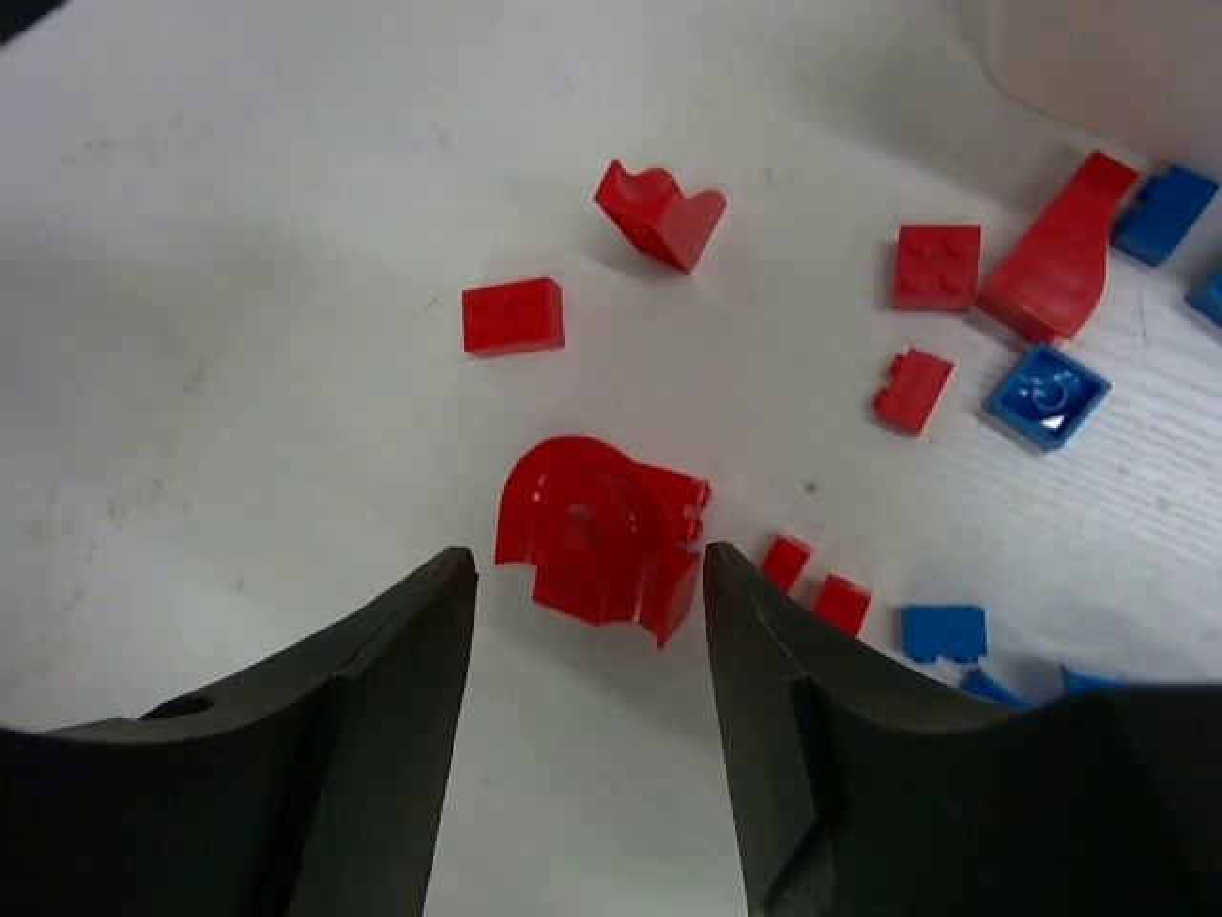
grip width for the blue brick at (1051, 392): 0.016 m
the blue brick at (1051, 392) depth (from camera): 0.147 m
